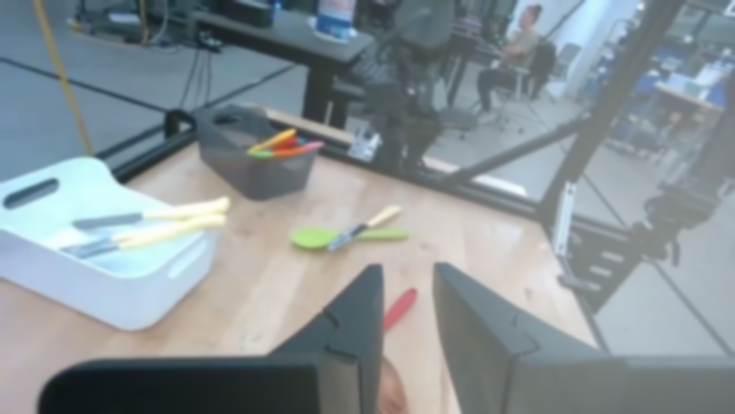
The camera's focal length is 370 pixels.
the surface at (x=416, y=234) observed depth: 64 centimetres
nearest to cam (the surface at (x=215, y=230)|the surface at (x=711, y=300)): The surface at (x=215, y=230)
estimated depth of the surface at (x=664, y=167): 486 centimetres
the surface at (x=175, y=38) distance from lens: 430 centimetres
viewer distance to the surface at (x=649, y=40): 61 centimetres
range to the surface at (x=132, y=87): 300 centimetres
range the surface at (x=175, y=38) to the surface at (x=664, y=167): 635 centimetres
